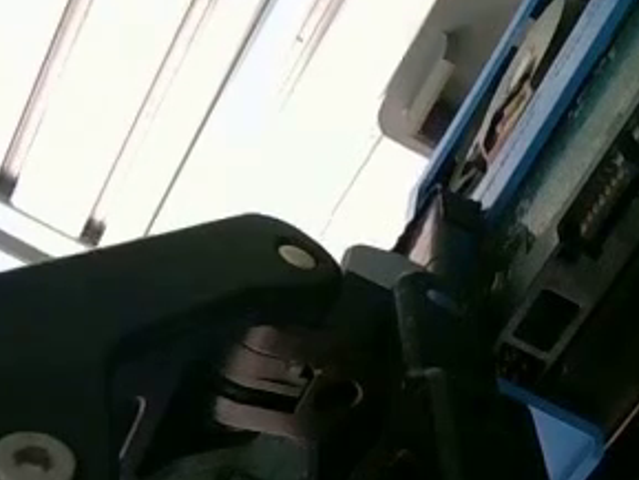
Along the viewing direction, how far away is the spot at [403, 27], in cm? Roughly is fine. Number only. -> 35
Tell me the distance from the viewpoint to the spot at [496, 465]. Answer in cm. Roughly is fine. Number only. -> 9
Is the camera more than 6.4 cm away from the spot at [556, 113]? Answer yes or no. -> yes
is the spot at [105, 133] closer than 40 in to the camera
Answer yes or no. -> yes
